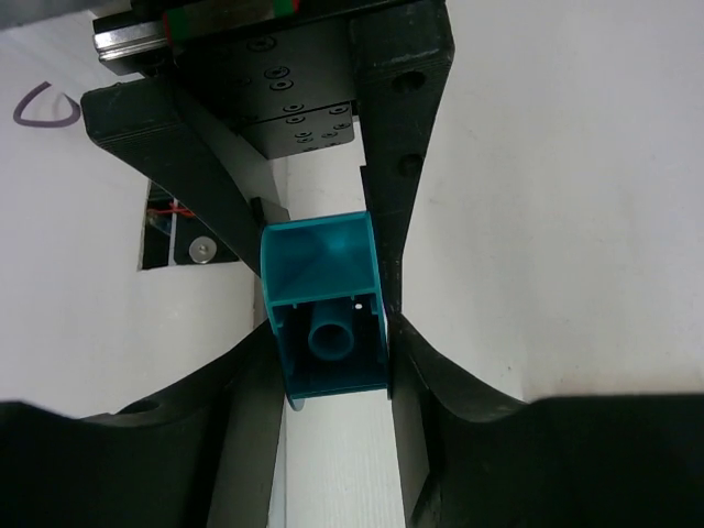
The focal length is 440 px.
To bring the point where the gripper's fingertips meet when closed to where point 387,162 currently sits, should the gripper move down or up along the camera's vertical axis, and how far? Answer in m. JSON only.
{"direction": "up", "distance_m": 0.049}

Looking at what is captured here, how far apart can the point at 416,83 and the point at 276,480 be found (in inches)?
15.61

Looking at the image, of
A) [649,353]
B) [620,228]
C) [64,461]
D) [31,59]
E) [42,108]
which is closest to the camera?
[64,461]

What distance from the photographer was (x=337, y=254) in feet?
0.443

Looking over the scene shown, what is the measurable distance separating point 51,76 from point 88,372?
0.285 m

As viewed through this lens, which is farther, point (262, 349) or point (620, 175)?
point (620, 175)

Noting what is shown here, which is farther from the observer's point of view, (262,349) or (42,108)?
(42,108)

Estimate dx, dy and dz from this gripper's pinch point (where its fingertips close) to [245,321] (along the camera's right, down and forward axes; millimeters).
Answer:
(-106, 37, 297)

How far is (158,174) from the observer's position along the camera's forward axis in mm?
114

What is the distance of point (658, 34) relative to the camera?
503 mm

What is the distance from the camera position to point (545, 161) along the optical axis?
46.8 cm

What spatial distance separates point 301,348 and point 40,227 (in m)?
0.504

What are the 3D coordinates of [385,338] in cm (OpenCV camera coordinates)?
(1.0, 2.2, 13.4)

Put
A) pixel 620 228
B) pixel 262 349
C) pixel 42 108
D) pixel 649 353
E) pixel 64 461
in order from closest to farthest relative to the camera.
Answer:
pixel 64 461
pixel 262 349
pixel 649 353
pixel 620 228
pixel 42 108

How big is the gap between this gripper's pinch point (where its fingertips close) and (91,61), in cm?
30.1

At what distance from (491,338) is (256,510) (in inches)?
14.14

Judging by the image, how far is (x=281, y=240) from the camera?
0.134 meters

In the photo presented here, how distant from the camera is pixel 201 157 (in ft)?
0.370

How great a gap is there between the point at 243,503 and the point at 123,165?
527 mm

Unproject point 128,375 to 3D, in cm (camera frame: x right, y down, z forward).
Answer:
(-23.1, 11.1, 44.0)

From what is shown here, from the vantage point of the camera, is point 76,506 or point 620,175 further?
point 620,175

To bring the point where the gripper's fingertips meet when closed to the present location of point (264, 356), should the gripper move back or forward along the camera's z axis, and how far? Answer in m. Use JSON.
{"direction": "back", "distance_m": 0.041}

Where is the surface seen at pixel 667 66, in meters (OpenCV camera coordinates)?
(0.356, -0.228, 0.489)

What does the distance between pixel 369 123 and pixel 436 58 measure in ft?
0.082

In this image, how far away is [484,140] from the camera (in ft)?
1.578

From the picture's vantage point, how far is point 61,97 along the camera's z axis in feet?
1.808

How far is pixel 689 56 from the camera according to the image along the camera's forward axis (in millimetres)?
490
